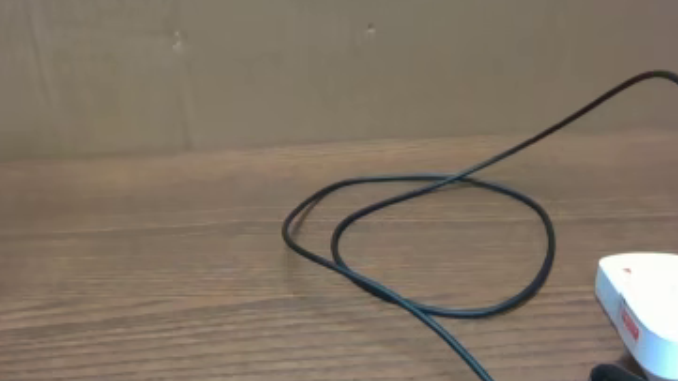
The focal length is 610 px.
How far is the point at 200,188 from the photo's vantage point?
0.56 meters

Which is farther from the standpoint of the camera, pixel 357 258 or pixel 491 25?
pixel 491 25

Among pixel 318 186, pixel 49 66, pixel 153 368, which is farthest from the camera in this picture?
pixel 49 66

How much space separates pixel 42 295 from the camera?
1.395 feet

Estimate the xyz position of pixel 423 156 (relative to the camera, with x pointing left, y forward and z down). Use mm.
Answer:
(-79, 592, -33)

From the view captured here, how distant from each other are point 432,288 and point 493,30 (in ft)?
0.94

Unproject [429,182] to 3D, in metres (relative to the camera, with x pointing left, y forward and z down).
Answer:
(-0.078, 0.545, -0.007)

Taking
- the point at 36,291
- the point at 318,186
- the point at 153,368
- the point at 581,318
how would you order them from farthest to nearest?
the point at 318,186
the point at 36,291
the point at 581,318
the point at 153,368

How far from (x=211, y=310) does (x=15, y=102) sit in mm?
386

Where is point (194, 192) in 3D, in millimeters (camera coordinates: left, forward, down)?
(135, 556, 2)

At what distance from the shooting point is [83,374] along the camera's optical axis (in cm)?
35.5

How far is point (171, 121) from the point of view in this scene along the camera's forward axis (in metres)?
0.63

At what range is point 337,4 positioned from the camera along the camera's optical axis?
57.6 centimetres

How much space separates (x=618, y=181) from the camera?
52.9 cm

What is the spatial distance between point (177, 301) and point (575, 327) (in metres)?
0.25

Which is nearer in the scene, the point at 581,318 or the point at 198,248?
the point at 581,318

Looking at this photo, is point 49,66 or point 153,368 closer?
point 153,368

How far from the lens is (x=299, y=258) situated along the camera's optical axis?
453 millimetres

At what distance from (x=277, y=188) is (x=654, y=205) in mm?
305

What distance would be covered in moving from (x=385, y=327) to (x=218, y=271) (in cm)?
13.4

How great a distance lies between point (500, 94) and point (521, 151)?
0.06 metres

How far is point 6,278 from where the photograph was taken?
447 millimetres

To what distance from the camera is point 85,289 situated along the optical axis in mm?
430
